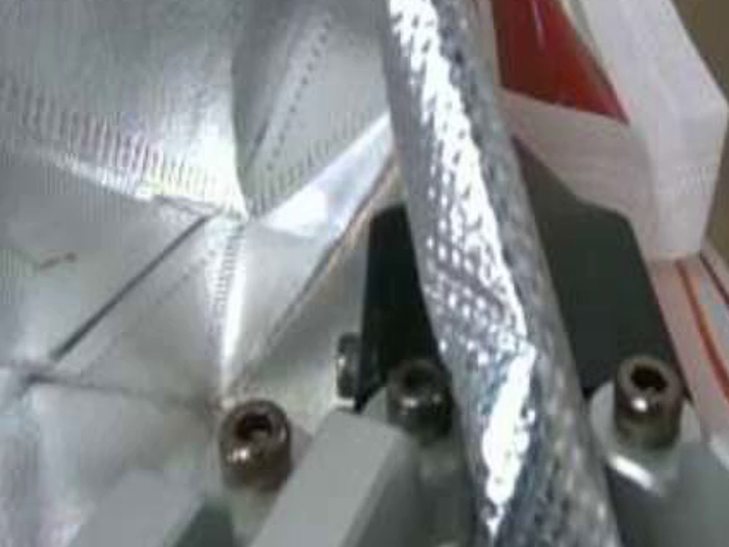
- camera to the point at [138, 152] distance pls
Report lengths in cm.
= 23.2
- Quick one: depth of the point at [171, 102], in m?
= 0.228
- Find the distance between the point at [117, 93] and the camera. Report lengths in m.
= 0.223
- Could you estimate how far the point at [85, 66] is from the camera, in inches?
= 8.6
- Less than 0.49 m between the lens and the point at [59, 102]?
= yes
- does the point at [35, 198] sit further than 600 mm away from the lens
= no
